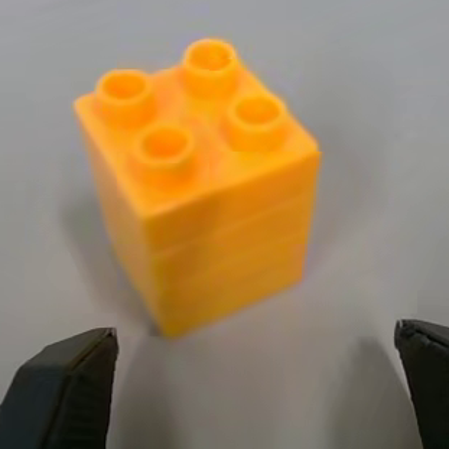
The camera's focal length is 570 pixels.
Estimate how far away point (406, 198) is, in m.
0.136
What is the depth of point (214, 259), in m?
0.102
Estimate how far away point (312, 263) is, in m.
0.126
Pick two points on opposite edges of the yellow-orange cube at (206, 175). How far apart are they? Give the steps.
Physical size ≈ 4.7 cm
Endpoints: (165, 70), (256, 299)
Apparent size = √((256 - 165)² + (299 - 70)²) = 246 px
